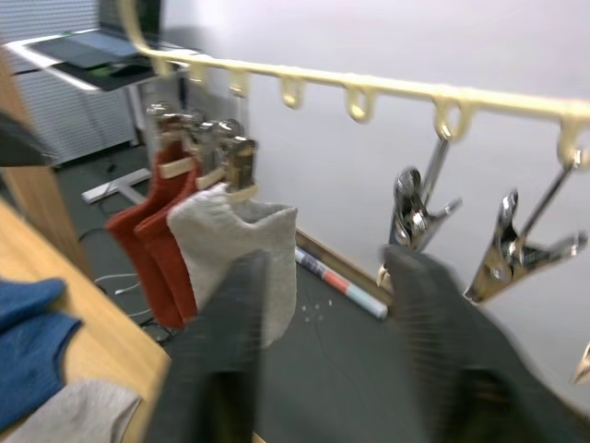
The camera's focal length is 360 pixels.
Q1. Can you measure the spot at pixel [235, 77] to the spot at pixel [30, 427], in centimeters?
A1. Straight-line distance, the spot at pixel [235, 77] to the spot at pixel [30, 427]: 30.4 cm.

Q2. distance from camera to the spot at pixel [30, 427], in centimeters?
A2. Along the camera's viewing axis, the spot at pixel [30, 427] is 26.8 cm out.

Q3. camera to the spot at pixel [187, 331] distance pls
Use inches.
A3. The camera sees the spot at pixel [187, 331] at a depth of 2.7 in.

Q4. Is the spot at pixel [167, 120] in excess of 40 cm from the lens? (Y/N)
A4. N

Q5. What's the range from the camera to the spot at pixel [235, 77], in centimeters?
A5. The spot at pixel [235, 77] has a depth from the camera of 25.6 cm.

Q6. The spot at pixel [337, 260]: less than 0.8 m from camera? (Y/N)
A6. N

